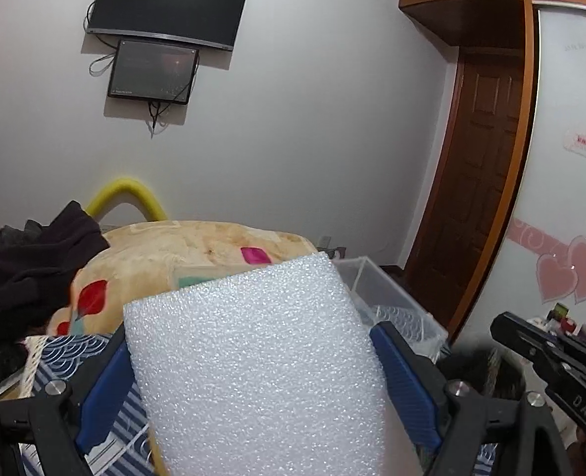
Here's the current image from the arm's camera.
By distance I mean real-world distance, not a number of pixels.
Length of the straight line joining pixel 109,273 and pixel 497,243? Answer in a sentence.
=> The straight-line distance between pixel 109,273 and pixel 497,243 is 146.6 cm.
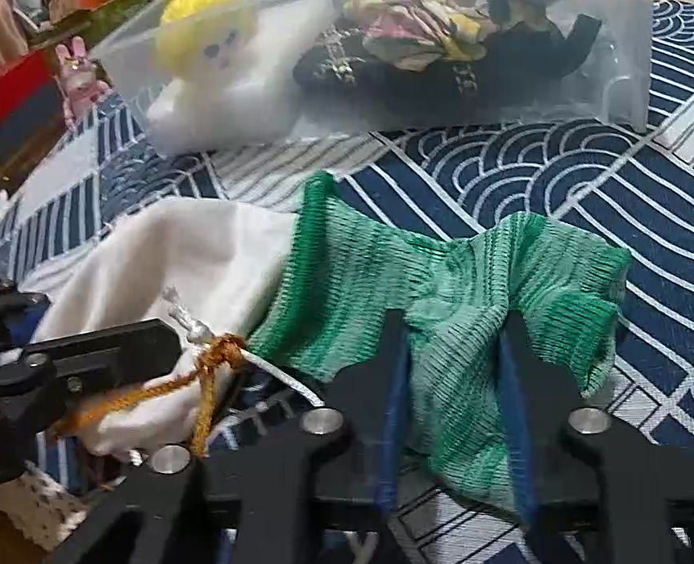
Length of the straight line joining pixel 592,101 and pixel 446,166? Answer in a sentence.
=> The straight-line distance between pixel 592,101 and pixel 446,166 is 6.2 cm.
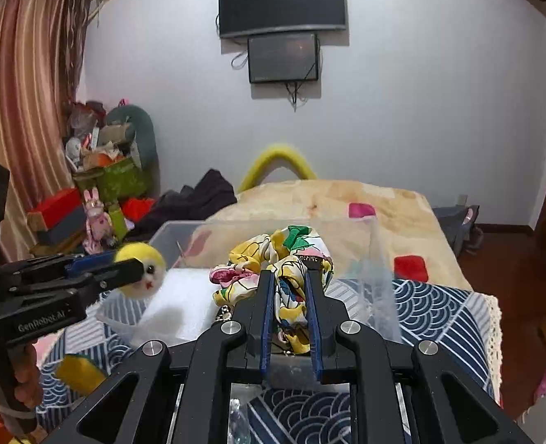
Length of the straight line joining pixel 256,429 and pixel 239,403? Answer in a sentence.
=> The straight-line distance between pixel 256,429 and pixel 239,403 is 2.9 cm.
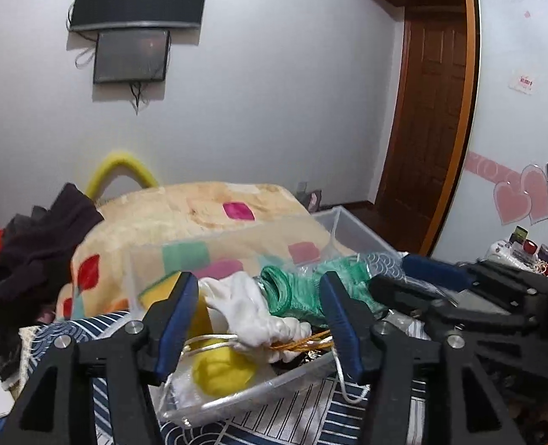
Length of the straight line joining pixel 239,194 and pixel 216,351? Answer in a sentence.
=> The straight-line distance between pixel 239,194 and pixel 216,351 is 74.7 cm.
